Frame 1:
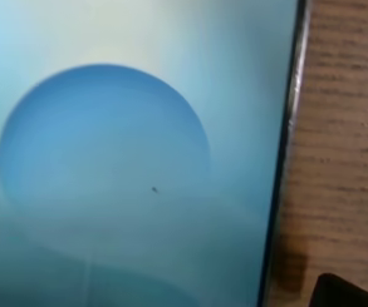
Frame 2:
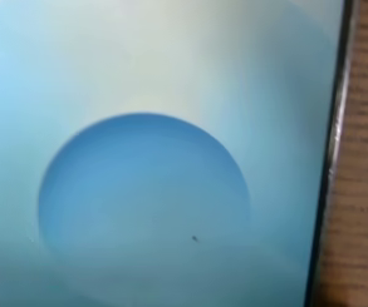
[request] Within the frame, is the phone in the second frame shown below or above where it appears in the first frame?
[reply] Below.
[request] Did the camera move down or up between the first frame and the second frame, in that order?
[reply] Up.
